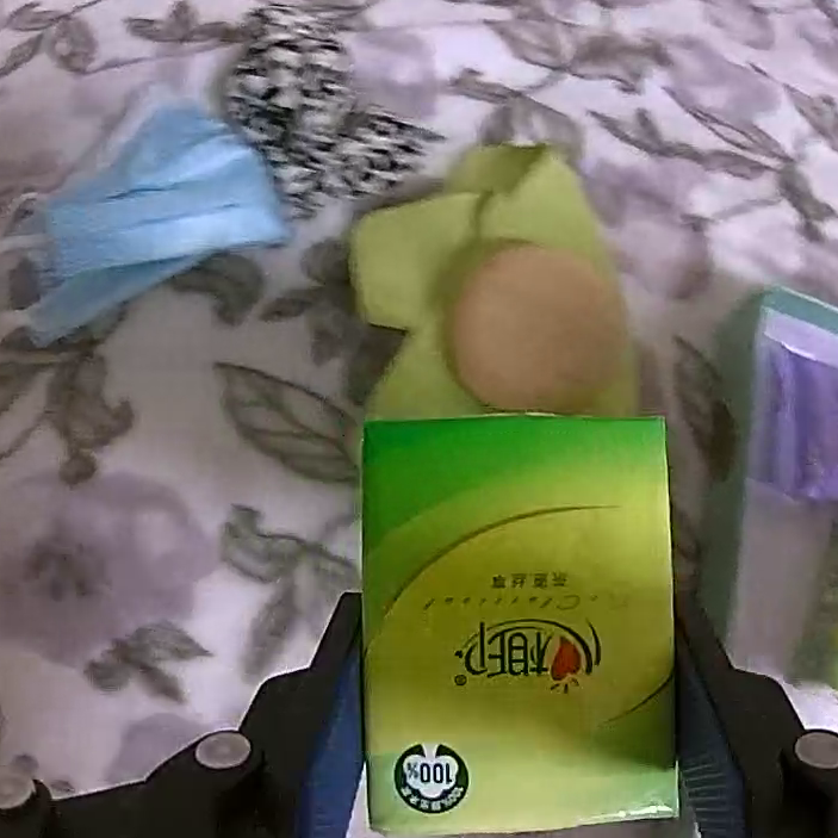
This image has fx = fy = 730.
width of the green tissue pack @ (519, 588)?
=> Close to 4.4 cm.
Given the spotted scrunchie @ (293, 104) and the green tissue pack @ (519, 588), return the one farther from the camera.
=> It would be the spotted scrunchie.
